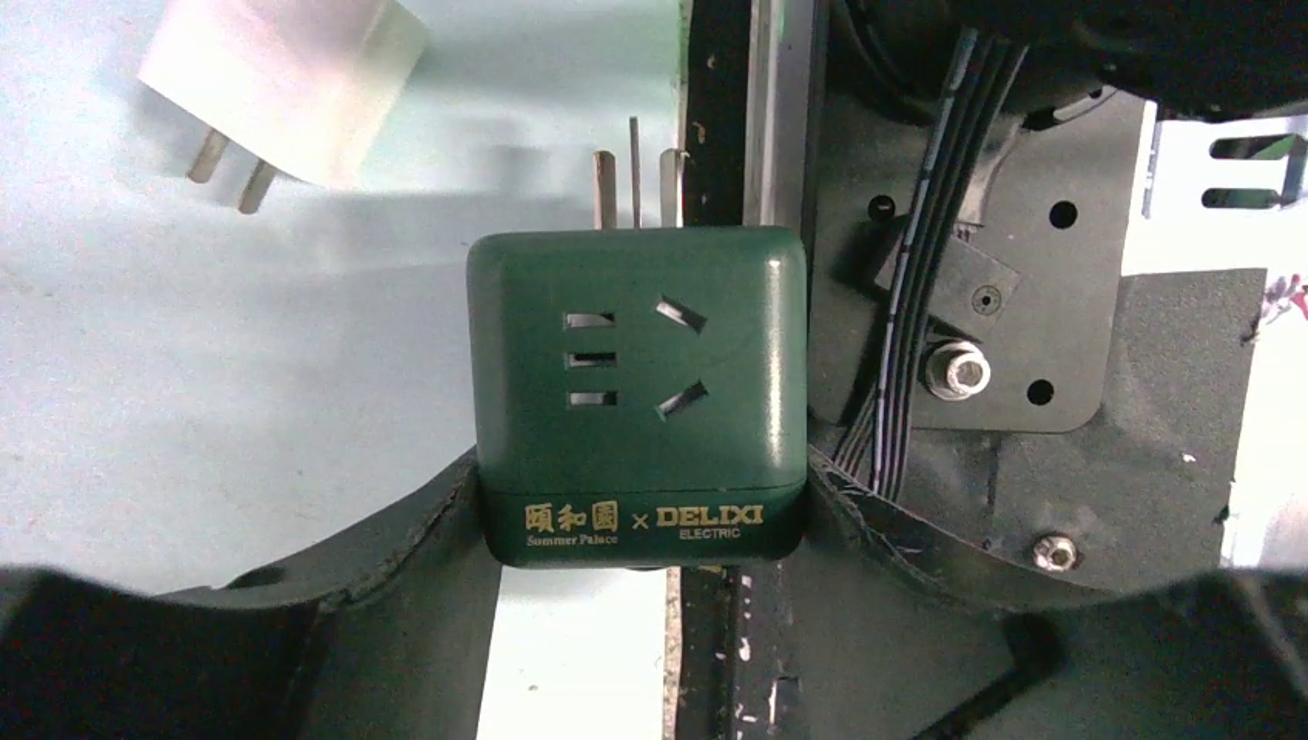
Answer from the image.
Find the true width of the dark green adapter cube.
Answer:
2.1 in
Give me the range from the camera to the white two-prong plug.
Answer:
5.2 in
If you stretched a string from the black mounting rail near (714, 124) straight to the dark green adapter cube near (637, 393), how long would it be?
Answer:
3.2 in
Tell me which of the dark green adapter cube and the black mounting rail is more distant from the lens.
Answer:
the black mounting rail
